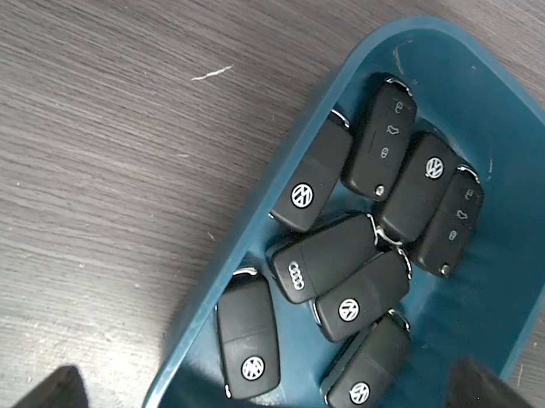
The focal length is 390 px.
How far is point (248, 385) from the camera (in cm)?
21.3
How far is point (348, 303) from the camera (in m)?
0.23
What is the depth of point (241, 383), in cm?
21.1
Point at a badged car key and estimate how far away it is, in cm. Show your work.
Location: (382, 139)
Edge pixels: (361, 194), (403, 85)
Size in pixels = √((403 - 361)² + (194 - 85)²) = 117 px
True size ≈ 6.6 cm
Distance = focal length × true size / size in pixels = 390 × 6.6 / 117 = 22.0 cm
